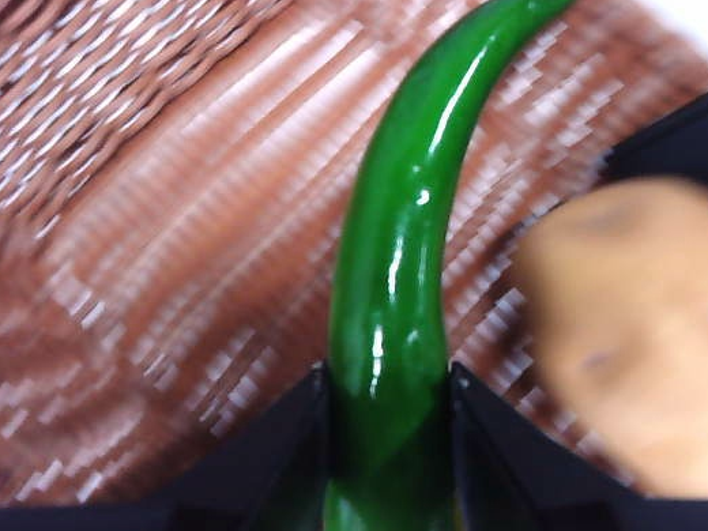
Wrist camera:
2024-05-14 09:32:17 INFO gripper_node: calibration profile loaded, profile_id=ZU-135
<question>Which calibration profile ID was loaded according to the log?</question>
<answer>The loaded calibration profile ID was ZU-135.</answer>
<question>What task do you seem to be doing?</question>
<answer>Grasping or moving a green vegetable</answer>
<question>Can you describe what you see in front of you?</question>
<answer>A long, curved, shiny green item that looks like a chili pepper runs up the middle of the view, with its lower part between dark gripper fingers. A blurry tan, potato-like object is on the right. Behind them is a reddish-brown surface with a woven pattern and pale highlights.</answer>
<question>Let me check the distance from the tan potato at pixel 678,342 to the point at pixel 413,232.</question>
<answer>roughly 7.2cm</answer>
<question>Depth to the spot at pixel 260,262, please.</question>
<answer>roughly 20.7cm</answer>
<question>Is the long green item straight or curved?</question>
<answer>Curved</answer>
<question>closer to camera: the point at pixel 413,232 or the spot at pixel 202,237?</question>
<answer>the point at pixel 413,232</answer>
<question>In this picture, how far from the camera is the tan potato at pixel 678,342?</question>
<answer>roughly 14.3cm</answer>
